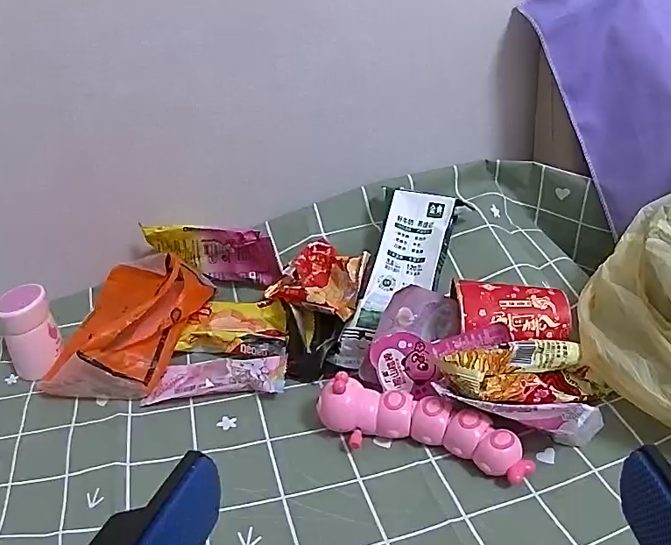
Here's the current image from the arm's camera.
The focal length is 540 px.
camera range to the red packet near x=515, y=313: 36.8 cm.
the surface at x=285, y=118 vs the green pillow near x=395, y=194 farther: Not in frame.
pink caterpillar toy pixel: x=424, y=427
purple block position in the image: Not in this picture.
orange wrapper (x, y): x=134, y=324
